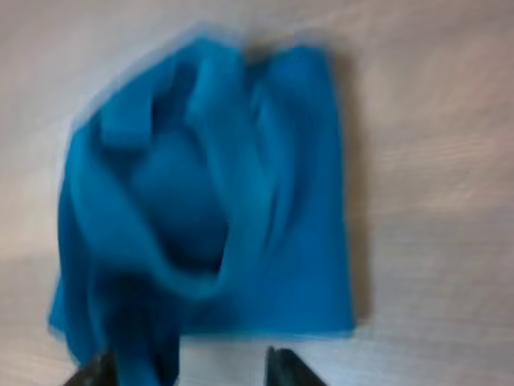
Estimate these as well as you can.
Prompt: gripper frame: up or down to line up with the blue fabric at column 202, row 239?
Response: Down

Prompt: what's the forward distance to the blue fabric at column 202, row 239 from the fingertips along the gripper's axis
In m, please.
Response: 0.213 metres

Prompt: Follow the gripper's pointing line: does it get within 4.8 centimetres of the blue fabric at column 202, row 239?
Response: No

